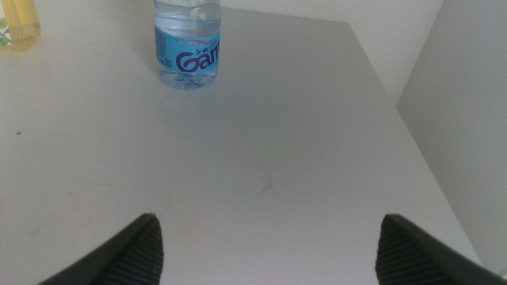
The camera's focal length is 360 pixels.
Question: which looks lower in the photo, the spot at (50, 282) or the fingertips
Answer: the spot at (50, 282)

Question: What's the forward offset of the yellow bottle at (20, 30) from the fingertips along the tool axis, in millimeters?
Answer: 318 millimeters

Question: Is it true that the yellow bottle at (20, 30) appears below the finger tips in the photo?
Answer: no

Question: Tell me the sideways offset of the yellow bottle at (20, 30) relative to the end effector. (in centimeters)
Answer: 27.0 centimeters to the left

